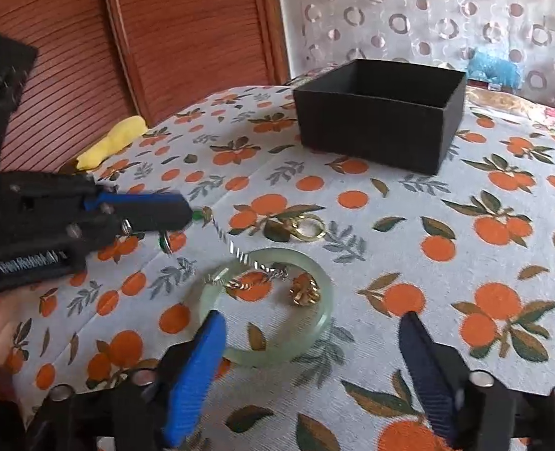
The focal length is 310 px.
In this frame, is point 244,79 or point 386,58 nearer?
point 244,79

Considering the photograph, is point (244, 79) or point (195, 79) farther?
point (244, 79)

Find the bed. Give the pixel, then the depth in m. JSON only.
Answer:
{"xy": [540, 302], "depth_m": 0.118}

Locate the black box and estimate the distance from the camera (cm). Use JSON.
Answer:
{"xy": [377, 137], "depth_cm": 22.4}

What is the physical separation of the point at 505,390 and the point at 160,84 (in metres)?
1.102

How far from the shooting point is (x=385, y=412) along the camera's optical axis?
0.106 metres

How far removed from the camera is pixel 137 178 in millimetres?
314

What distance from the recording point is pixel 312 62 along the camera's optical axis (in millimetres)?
2156

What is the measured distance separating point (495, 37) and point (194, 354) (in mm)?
2195

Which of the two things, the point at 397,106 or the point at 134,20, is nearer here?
the point at 397,106

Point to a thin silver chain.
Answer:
(248,263)

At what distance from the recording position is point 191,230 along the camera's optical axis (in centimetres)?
22.3

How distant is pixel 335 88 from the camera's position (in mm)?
291

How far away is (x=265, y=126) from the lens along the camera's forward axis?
0.338m

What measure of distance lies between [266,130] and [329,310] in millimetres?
236

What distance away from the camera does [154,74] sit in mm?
882

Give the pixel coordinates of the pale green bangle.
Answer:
(325,297)

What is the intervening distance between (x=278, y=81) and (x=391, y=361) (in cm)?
150.9

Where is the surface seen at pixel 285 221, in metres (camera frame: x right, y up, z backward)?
(0.006, 0.002, -0.209)

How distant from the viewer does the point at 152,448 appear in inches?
1.96

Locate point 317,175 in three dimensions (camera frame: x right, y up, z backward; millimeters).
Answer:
(31, 39, -242)
